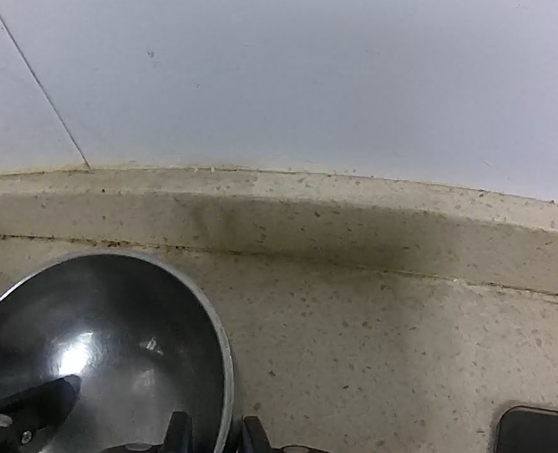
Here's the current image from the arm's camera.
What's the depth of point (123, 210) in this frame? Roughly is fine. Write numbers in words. nine inches
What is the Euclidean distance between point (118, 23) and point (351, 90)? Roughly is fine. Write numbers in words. three inches
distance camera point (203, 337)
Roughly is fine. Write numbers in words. six inches
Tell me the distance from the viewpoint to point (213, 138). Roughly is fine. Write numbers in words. eight inches
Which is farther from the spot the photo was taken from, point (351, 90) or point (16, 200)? point (16, 200)
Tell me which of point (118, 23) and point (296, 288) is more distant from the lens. point (296, 288)
